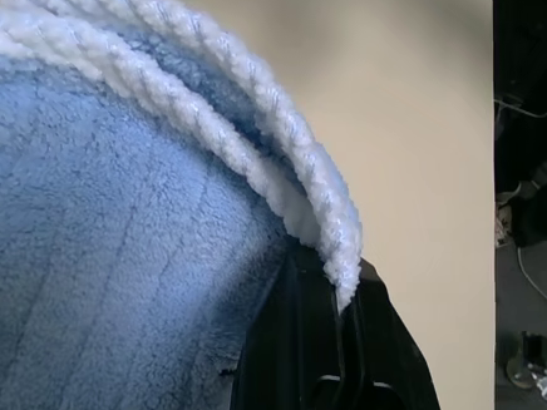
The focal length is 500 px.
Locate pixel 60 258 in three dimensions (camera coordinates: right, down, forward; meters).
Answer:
(-0.055, 0.014, 0.129)

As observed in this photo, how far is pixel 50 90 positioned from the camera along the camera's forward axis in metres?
0.132

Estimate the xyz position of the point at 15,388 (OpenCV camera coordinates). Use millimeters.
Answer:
(-67, 48, 128)

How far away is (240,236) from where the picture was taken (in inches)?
5.16

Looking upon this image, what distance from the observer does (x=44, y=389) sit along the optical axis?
0.127 m

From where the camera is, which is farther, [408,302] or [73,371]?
[408,302]

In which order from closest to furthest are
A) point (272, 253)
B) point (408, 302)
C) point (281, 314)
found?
point (281, 314)
point (272, 253)
point (408, 302)

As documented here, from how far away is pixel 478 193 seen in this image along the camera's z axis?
0.979 ft

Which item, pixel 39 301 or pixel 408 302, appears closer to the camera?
pixel 39 301

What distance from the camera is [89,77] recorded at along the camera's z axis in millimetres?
130

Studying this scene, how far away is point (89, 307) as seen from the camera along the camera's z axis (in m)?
0.128

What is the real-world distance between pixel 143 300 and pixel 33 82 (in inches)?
2.54

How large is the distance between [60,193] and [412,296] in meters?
0.181

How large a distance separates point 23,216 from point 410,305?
0.185 m

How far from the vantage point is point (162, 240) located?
0.129m

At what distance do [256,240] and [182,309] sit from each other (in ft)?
0.086

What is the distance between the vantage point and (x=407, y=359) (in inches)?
3.42

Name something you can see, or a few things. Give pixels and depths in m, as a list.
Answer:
- towel (73,299): 0.129 m
